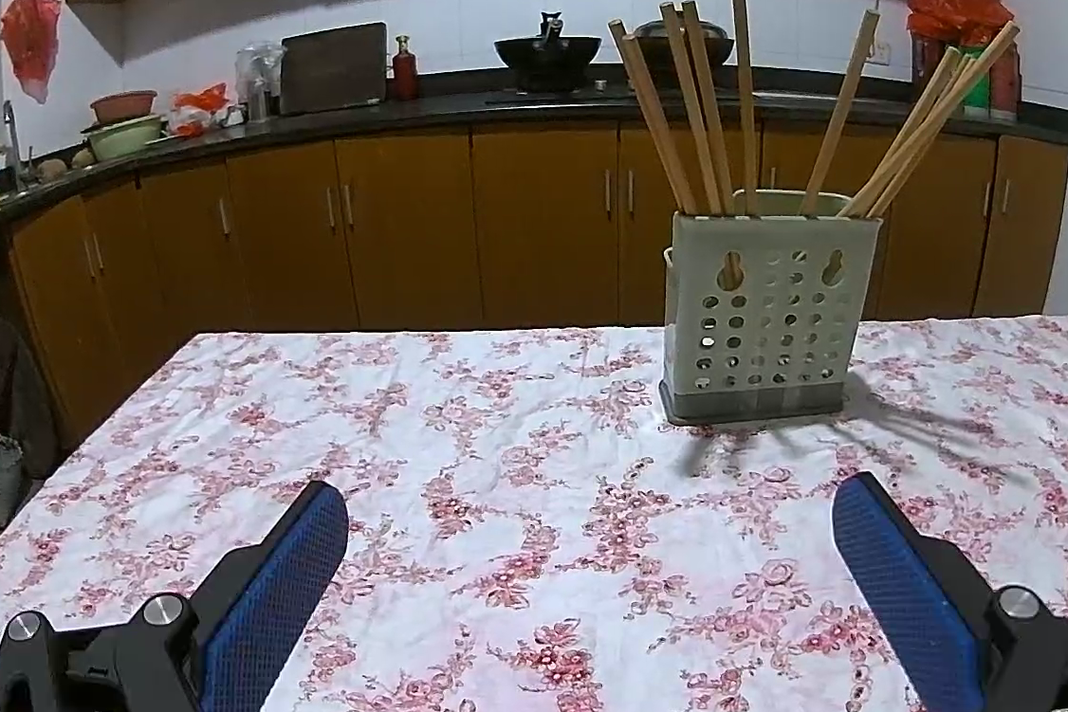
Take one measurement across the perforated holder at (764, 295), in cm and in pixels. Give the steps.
Physical span: about 15.7 cm
Edge pixels: (765, 417), (775, 191)
Span in pixels = sqrt((775 - 765)^2 + (417 - 191)^2) = 226 px
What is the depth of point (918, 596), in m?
0.074
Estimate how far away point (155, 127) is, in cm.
173.1
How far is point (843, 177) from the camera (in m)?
1.498
